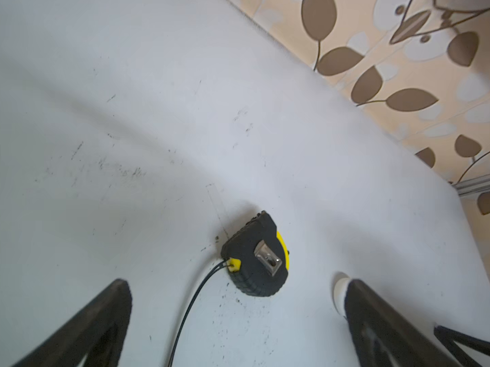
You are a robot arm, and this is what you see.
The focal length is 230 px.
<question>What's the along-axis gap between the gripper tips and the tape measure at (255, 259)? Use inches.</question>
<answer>4.1 in</answer>
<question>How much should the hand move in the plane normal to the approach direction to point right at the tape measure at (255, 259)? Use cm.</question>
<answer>right by 1.9 cm, down by 9.8 cm</answer>
